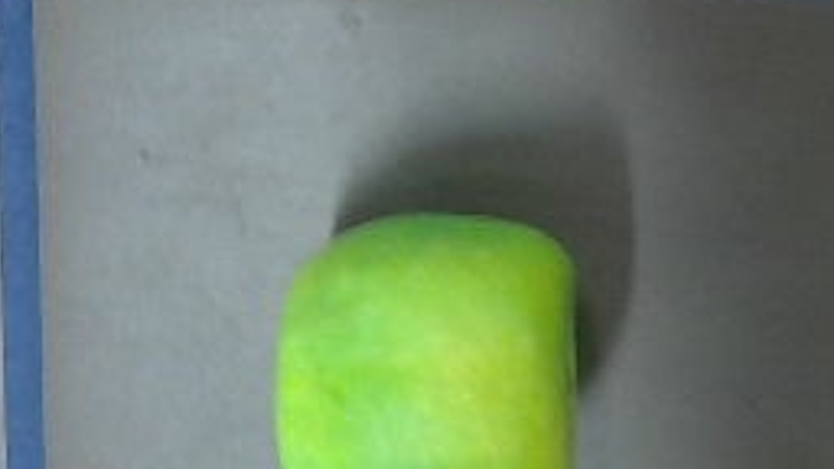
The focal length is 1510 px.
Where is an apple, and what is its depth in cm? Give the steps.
Pixel: (428, 324)
Opposite edges: (278, 385), (571, 385)
Span in the image = 571 - 278 = 293 px
Real span ~ 6.4 cm
Depth = focal length * real span / span in the image = 1510 * 6.4 / 293 = 33.0 cm
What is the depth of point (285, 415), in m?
0.333
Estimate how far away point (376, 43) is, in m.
0.375
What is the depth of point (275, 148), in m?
0.382
